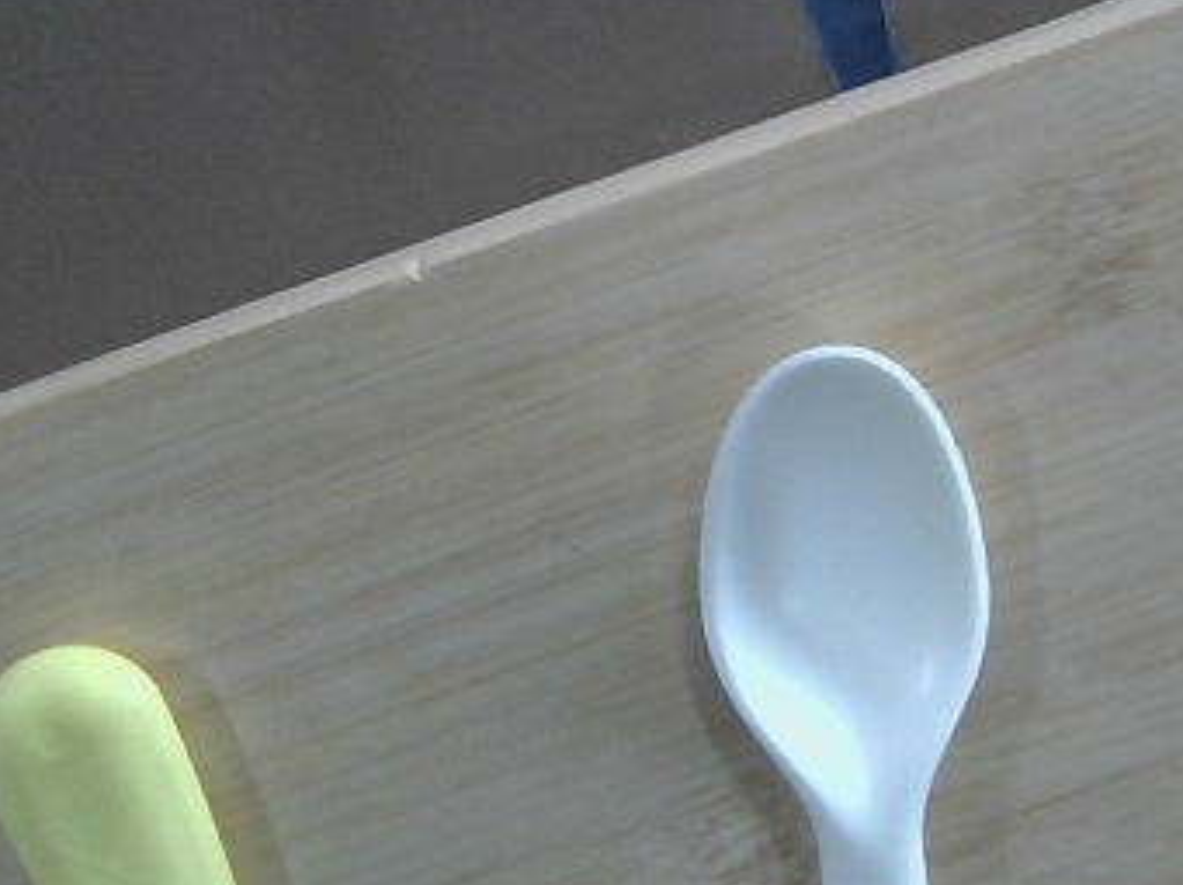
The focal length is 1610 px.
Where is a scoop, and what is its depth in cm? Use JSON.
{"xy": [841, 560], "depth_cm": 19.2}
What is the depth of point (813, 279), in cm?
19.3
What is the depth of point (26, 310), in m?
0.202
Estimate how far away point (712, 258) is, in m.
0.193
